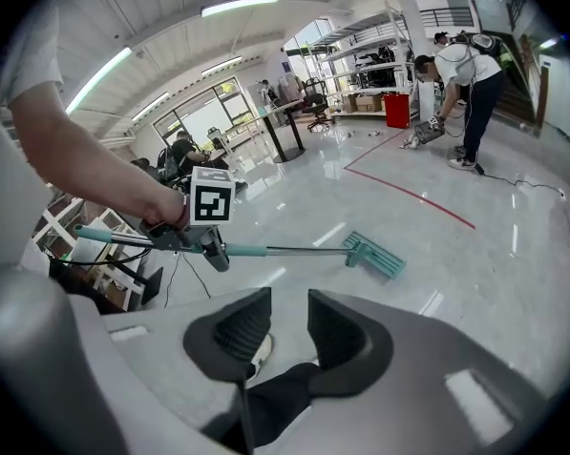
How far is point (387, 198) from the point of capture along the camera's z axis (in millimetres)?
861

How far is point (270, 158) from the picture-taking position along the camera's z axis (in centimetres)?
220.4

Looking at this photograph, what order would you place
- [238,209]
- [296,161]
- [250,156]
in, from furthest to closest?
1. [250,156]
2. [296,161]
3. [238,209]

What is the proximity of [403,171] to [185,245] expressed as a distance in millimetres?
1455

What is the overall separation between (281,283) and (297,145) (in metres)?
2.085

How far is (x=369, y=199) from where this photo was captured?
920 millimetres

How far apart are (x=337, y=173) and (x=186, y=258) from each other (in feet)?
5.678

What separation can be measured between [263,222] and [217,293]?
65.8cm

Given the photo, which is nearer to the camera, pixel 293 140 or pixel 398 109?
pixel 398 109

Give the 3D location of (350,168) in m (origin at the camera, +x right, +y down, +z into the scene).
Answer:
(0.624, -0.559, 1.233)

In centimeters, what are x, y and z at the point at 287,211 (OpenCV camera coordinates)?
(2.4, -13.4, 118.5)

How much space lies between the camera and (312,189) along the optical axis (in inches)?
49.05

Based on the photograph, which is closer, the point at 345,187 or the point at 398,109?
the point at 345,187

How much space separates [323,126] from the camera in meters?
2.482

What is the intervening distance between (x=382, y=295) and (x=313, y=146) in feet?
6.671

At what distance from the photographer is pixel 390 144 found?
49.69 inches

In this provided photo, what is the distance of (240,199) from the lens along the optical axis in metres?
1.664

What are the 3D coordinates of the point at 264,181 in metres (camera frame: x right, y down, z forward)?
(-0.248, -0.564, 1.716)

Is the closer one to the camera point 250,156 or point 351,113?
point 351,113

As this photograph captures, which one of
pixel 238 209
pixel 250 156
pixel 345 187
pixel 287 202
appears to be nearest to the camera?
pixel 345 187

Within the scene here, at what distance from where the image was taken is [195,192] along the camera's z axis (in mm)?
179

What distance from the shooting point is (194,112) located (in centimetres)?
350.5

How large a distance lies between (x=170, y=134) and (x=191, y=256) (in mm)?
4977
